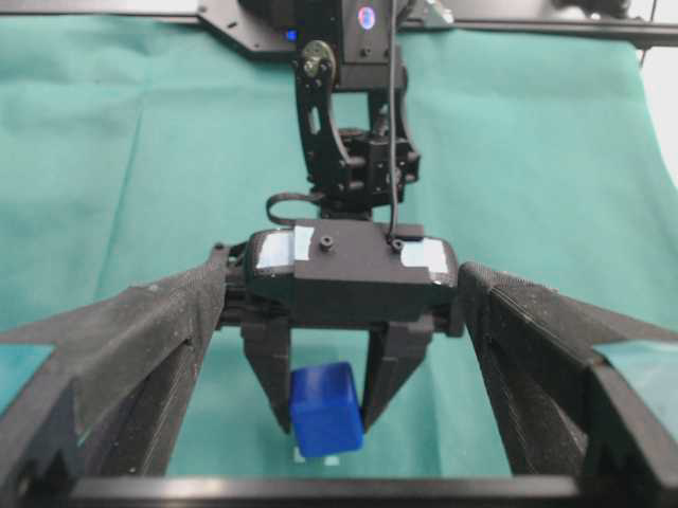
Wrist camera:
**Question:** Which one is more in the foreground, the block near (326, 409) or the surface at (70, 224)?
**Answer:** the block near (326, 409)

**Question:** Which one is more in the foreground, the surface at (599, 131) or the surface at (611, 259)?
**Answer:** the surface at (611, 259)

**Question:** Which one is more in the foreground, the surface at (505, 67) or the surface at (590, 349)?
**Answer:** the surface at (590, 349)

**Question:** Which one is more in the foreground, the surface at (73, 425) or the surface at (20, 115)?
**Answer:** the surface at (73, 425)

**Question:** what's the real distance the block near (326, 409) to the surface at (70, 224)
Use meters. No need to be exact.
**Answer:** 0.28 m

